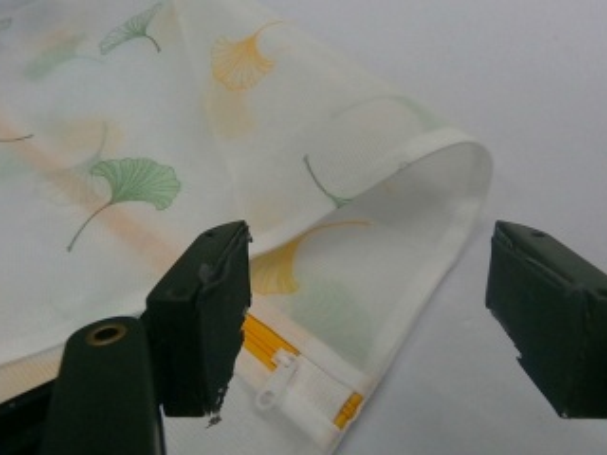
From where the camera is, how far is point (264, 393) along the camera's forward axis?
0.149 metres

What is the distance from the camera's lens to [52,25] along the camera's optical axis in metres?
0.332

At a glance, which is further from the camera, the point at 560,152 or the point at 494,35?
the point at 494,35

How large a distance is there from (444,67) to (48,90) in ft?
0.845

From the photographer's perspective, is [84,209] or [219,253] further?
[84,209]

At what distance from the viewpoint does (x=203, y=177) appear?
21.8 centimetres

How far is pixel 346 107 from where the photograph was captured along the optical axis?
182 millimetres

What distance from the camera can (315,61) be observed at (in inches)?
8.03

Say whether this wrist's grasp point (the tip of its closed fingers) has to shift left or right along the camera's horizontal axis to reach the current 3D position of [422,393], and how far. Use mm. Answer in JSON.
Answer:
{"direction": "right", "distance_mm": 25}

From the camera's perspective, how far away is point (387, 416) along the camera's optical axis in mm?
142

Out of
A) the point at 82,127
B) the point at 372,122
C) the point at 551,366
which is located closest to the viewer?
the point at 551,366

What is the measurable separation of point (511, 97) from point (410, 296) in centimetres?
14.3

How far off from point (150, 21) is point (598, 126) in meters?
0.308

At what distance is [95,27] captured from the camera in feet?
1.068

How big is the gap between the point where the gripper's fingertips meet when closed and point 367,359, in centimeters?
5.9

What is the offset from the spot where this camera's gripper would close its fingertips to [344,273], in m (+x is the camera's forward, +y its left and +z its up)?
(0.063, 0.000, -0.013)

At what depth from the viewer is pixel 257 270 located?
18.1cm

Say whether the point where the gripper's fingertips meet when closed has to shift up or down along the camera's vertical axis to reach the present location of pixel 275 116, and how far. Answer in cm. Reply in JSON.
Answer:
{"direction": "up", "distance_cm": 6.1}

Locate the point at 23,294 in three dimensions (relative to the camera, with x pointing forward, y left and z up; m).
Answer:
(0.190, 0.122, -0.030)

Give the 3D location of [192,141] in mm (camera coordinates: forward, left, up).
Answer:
(235, 61, 48)

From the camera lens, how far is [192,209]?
206 millimetres

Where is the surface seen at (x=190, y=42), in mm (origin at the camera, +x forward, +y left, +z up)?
(263, 70, 116)

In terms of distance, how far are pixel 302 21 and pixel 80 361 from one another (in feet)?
0.974

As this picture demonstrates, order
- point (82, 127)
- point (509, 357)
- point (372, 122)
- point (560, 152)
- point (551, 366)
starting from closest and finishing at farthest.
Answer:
point (551, 366) < point (509, 357) < point (372, 122) < point (560, 152) < point (82, 127)

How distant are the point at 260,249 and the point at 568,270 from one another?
5.06 inches

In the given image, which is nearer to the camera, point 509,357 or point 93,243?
point 509,357

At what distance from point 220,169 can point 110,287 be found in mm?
77
